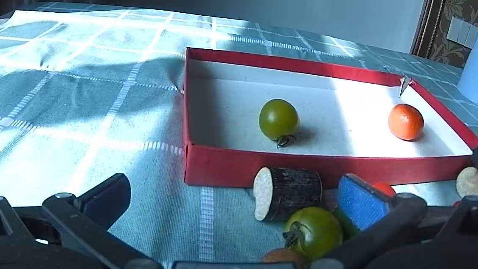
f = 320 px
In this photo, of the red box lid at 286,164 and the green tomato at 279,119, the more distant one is the green tomato.
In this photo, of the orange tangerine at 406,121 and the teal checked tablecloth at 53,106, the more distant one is the orange tangerine.
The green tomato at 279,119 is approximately 4 centimeters in width.
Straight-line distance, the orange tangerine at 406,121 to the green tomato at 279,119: 16 centimeters.
